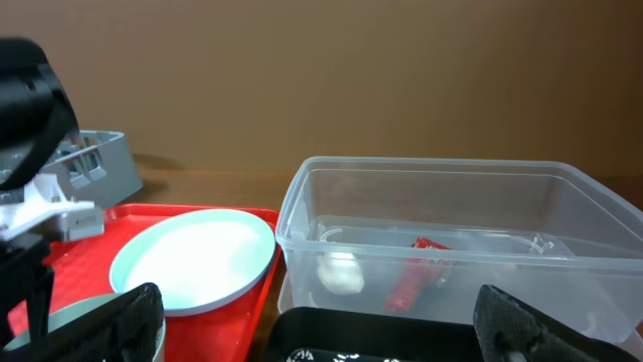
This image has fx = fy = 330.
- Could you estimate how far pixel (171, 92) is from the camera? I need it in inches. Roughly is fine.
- roughly 23 in
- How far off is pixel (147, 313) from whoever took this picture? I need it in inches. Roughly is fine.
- roughly 3 in
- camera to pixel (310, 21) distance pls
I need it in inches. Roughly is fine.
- roughly 20 in
